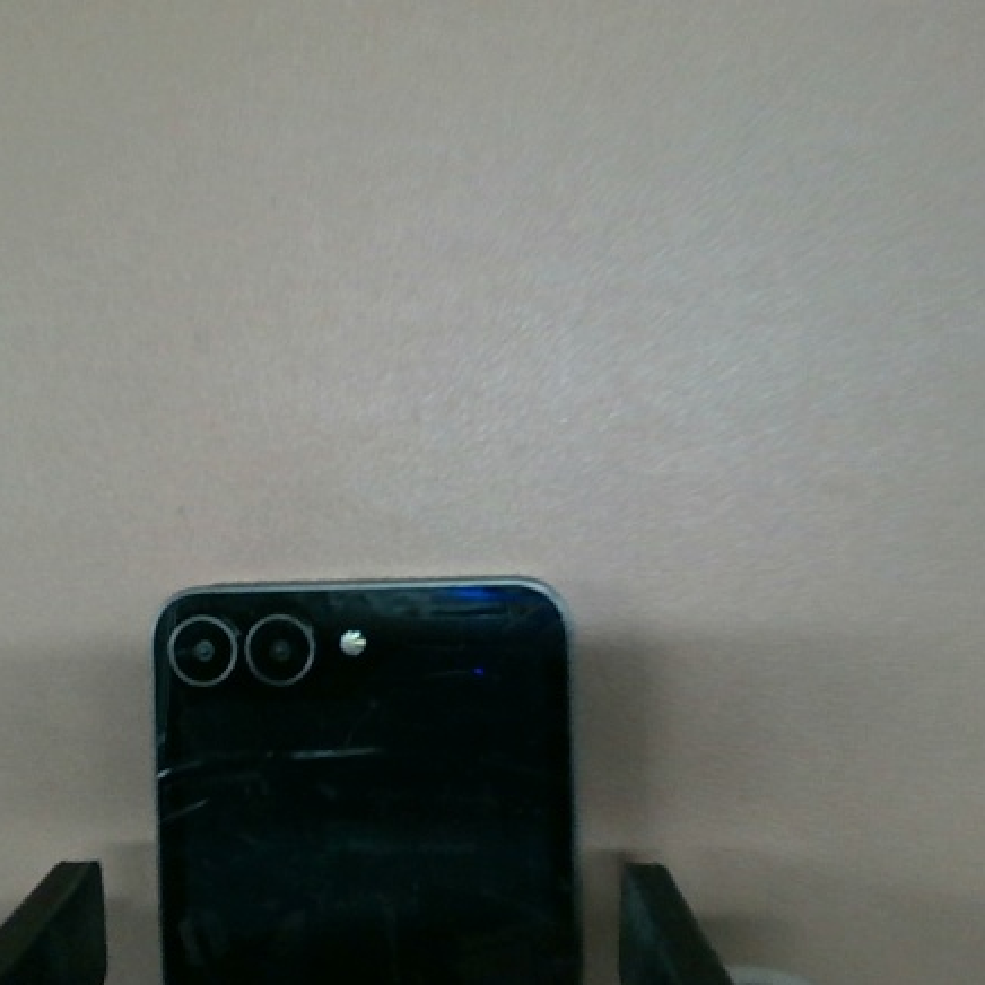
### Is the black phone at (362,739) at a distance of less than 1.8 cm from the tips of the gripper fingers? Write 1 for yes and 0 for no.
0

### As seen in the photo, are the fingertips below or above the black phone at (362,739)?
below

